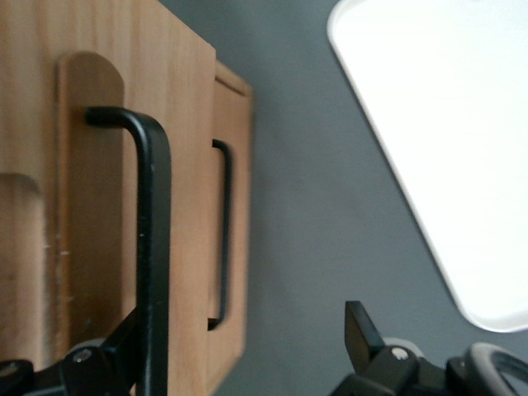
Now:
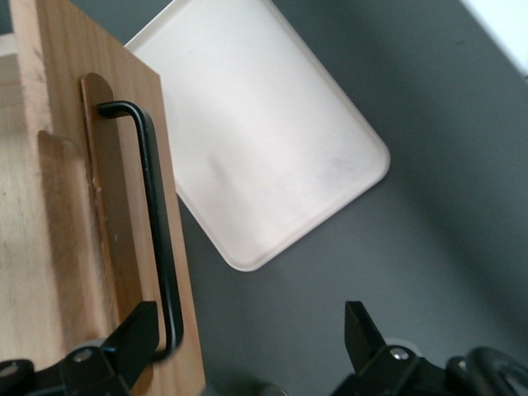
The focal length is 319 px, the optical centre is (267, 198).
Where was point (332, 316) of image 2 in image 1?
out of view
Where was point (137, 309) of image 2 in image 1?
on the gripper
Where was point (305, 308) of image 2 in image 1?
out of view
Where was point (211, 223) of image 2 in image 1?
[445, 251]
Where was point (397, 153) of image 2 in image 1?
out of view
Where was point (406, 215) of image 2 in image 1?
out of view
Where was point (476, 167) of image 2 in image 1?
out of view
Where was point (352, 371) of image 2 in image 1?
on the gripper
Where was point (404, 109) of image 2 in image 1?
out of view
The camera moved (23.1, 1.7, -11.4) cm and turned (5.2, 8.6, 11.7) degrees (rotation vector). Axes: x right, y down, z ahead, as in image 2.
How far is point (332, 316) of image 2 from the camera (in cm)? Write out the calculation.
In image 1: out of view, so can't triangulate
Depth by eye ≈ 44.7 cm
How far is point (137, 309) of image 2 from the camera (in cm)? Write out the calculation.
In image 1: it moves with the camera, so can't triangulate
Depth by eye ≈ 13.0 cm
